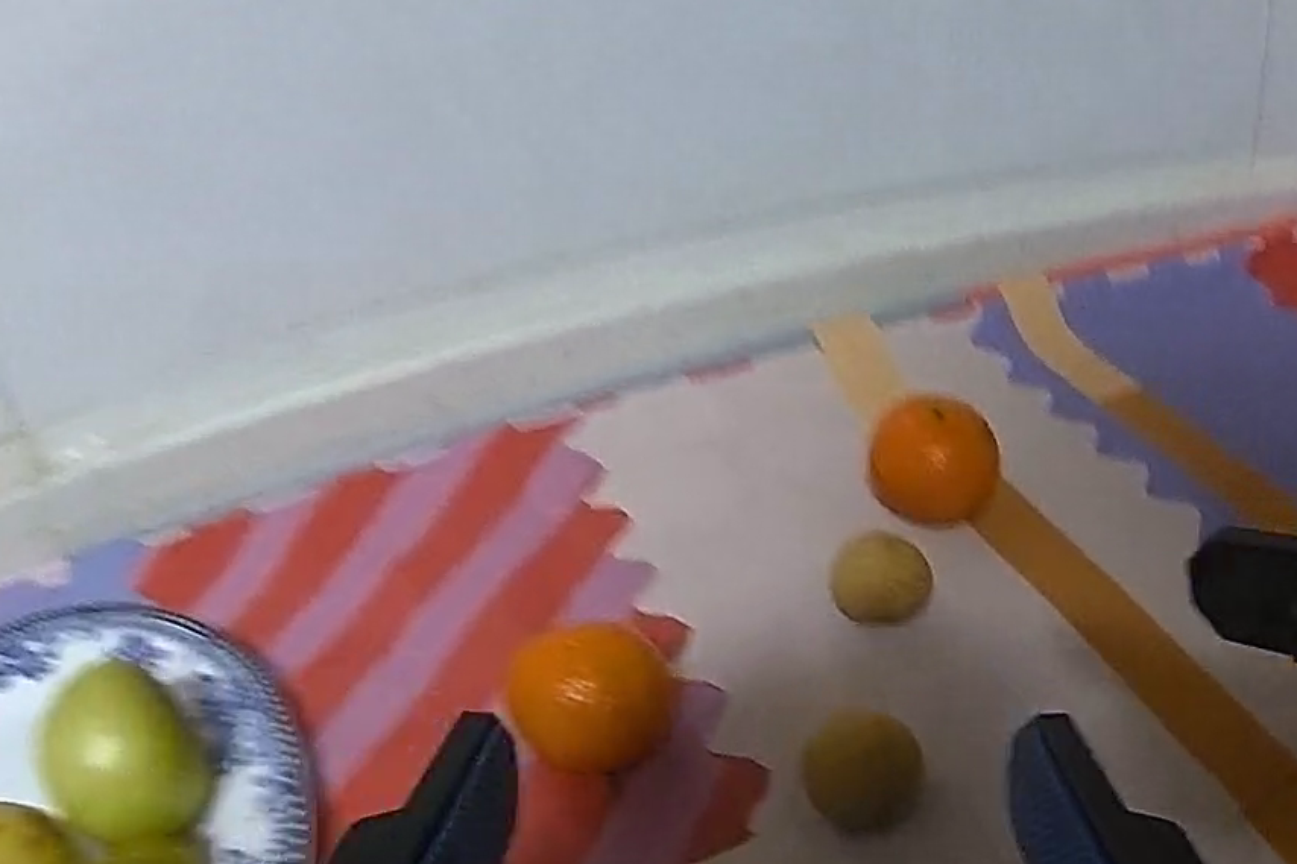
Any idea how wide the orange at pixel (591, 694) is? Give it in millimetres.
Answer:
Roughly 39 mm
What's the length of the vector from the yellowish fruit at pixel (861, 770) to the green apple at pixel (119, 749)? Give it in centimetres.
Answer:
Roughly 17.7 cm
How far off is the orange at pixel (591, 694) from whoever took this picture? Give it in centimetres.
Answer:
Roughly 20.4 cm
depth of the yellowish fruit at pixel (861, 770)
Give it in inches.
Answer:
Roughly 7.8 in
